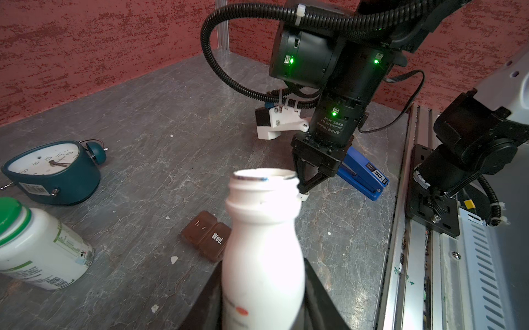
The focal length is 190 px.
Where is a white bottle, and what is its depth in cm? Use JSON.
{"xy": [263, 266], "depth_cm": 6.4}
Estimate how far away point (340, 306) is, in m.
0.22
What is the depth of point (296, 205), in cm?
6.8
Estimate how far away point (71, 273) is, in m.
0.21
